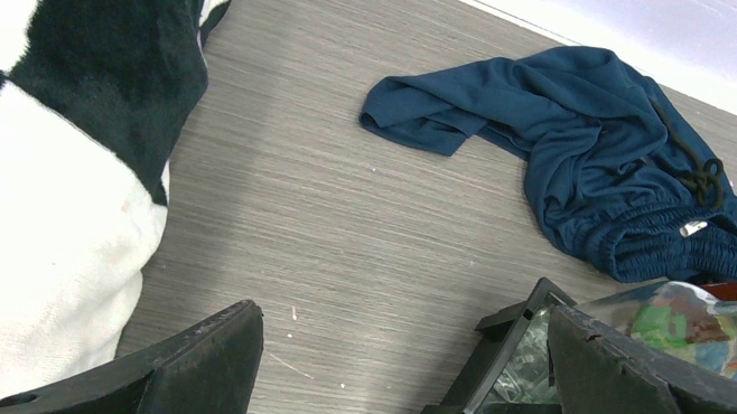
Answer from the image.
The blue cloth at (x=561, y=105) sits 39.5 cm from the gripper's fingertips.
